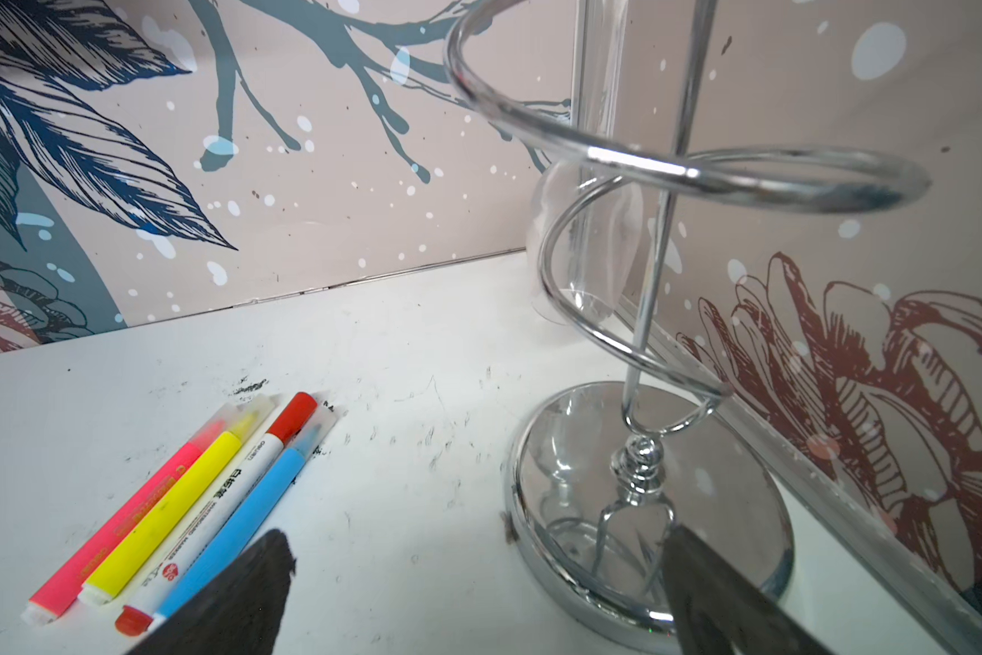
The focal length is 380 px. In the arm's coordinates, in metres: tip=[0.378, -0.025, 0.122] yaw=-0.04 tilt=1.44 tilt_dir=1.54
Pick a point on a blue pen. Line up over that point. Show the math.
Blue pen: at (297, 455)
Going straight down, the gripper lands: below the image
Offset right in the image ≈ -0.123 m
Offset up in the image ≈ 0.112 m
Image right, in the arm's axes = (cos(yaw), sin(yaw)) = (cos(-0.04), sin(-0.04)) = (0.999, -0.040)
Image up, in the arm's axes = (-sin(yaw), cos(yaw)) = (0.040, 0.999)
Move = offset right · image right + offset up · image up = -0.123 · (0.999, -0.040) + 0.112 · (0.040, 0.999) = (-0.118, 0.117) m
Goal = tip + move = (0.378, -0.025) + (-0.118, 0.117) = (0.260, 0.092) m
Distance to move = √((-0.118)² + 0.117²) = 0.166 m
Lined up before the move (within 0.02 m)? 0.166 ≥ 0.02, so no
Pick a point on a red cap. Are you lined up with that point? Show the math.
Red cap: at (301, 406)
Going straight down, the gripper lands: below the image
Offset right in the image ≈ -0.135 m
Offset up in the image ≈ 0.152 m
Image right, in the arm's axes = (cos(yaw), sin(yaw)) = (cos(-0.04), sin(-0.04)) = (0.999, -0.040)
Image up, in the arm's axes = (-sin(yaw), cos(yaw)) = (0.040, 0.999)
Move = offset right · image right + offset up · image up = -0.135 · (0.999, -0.040) + 0.152 · (0.040, 0.999) = (-0.129, 0.157) m
Goal = tip + move = (0.378, -0.025) + (-0.129, 0.157) = (0.249, 0.132) m
Distance to move = √((-0.129)² + 0.157²) = 0.203 m
Lined up (within 0.02 m)? 0.203 ≥ 0.02, so no
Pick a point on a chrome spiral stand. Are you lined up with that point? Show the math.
Chrome spiral stand: at (614, 476)
Going straight down, the gripper lands: below the image
Offset right in the image ≈ 0.076 m
Offset up in the image ≈ 0.086 m
Image right, in the arm's axes = (cos(yaw), sin(yaw)) = (cos(-0.04), sin(-0.04)) = (0.999, -0.040)
Image up, in the arm's axes = (-sin(yaw), cos(yaw)) = (0.040, 0.999)
Move = offset right · image right + offset up · image up = 0.076 · (0.999, -0.040) + 0.086 · (0.040, 0.999) = (0.079, 0.083) m
Goal = tip + move = (0.378, -0.025) + (0.079, 0.083) = (0.457, 0.058) m
Distance to move = √(0.079² + 0.083²) = 0.115 m
Lined up (within 0.02 m)? 0.115 ≥ 0.02, so no
